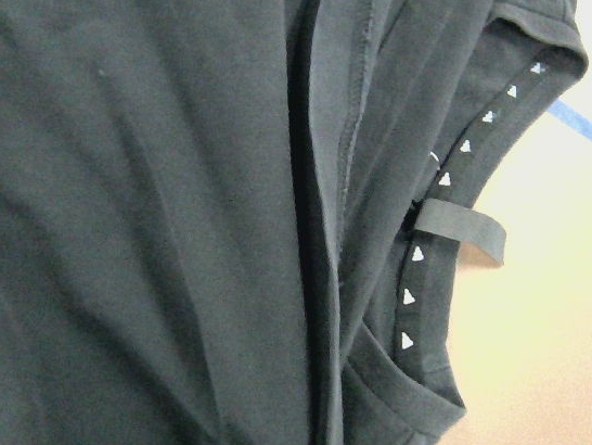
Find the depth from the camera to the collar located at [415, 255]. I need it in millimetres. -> Approximately 222 mm
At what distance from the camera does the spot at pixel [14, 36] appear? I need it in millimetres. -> Approximately 192 mm
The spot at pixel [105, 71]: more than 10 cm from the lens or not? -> Yes
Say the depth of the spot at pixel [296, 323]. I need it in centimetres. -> Approximately 17.1 cm
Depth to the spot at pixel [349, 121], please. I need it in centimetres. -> Approximately 20.5 cm
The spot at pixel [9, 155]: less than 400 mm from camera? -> Yes
